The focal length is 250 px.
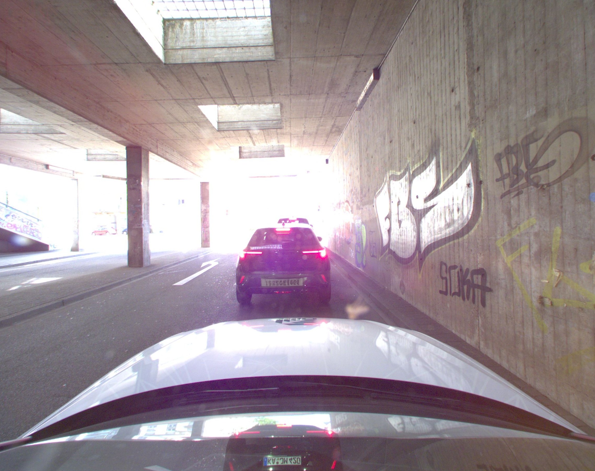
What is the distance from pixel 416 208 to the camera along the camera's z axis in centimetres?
411

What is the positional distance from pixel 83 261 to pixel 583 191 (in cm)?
1511

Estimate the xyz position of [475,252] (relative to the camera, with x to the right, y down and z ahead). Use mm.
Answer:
(1994, 183, 2883)

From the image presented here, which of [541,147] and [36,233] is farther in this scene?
[36,233]

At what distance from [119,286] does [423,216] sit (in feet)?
22.6

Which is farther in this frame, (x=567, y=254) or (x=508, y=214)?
(x=508, y=214)

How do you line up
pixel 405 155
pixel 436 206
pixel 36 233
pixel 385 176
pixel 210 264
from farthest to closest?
pixel 36 233 → pixel 210 264 → pixel 385 176 → pixel 405 155 → pixel 436 206

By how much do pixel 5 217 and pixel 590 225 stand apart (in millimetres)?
20616

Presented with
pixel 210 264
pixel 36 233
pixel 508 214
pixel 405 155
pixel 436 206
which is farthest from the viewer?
pixel 36 233

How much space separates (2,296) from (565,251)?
28.5ft

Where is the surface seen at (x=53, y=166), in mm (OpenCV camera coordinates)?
(-13553, -3769, 13577)

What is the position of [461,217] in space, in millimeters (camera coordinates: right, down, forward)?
(1989, -218, 3082)

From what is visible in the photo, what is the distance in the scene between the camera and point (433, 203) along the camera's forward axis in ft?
11.9

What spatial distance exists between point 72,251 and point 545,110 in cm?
2082

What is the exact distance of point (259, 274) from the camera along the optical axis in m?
4.49

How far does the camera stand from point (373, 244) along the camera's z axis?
6.48 meters

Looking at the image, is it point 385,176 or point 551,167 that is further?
point 385,176

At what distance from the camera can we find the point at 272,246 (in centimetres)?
444

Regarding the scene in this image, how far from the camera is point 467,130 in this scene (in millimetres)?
2881

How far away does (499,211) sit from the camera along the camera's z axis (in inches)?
99.6

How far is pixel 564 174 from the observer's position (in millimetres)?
1900

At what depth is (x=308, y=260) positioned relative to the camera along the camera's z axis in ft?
14.7

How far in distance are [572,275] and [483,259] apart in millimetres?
841
